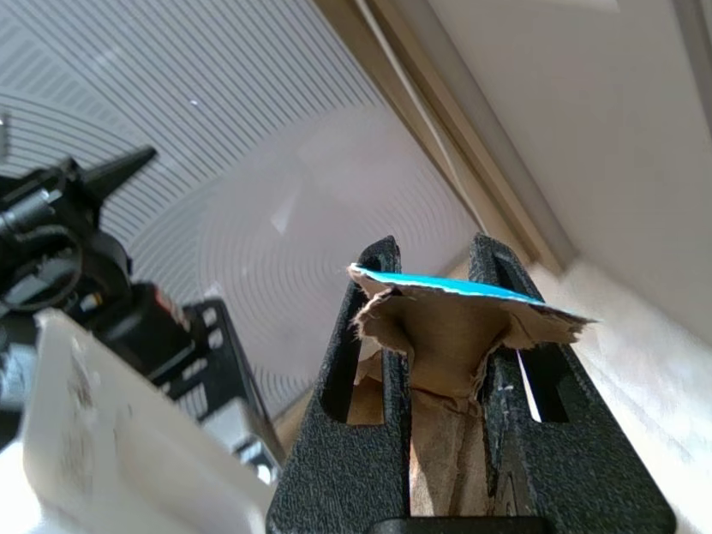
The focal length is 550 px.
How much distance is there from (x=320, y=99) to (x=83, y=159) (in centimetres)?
31.9

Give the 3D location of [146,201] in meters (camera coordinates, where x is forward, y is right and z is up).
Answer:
(0.785, -0.289, 0.091)

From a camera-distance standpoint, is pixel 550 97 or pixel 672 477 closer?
pixel 550 97

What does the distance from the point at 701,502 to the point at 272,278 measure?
26.27 inches

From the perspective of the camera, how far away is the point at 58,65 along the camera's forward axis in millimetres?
675

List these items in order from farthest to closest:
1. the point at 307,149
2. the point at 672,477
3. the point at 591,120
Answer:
the point at 307,149, the point at 672,477, the point at 591,120

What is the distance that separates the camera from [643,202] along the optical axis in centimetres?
54.2

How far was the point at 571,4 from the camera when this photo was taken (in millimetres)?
388

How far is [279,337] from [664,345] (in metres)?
0.608

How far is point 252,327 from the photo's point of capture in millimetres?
948

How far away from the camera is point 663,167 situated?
17.89 inches

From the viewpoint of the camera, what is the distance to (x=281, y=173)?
32.52 inches

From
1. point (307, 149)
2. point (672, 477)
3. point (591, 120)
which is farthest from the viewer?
point (307, 149)

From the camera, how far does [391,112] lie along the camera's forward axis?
82.8 centimetres

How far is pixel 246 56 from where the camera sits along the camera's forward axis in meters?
0.728

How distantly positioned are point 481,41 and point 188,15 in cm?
36.1

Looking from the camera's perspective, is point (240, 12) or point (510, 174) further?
point (510, 174)

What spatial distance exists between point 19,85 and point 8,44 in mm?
45

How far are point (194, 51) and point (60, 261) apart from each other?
32.9 centimetres

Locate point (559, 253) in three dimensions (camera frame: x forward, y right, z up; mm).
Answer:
(936, 352, 24)

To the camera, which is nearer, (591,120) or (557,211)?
(591,120)

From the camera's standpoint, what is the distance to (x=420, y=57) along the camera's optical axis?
28.55 inches

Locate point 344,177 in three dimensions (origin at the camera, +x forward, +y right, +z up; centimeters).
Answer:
(86.0, -1.8, 13.8)
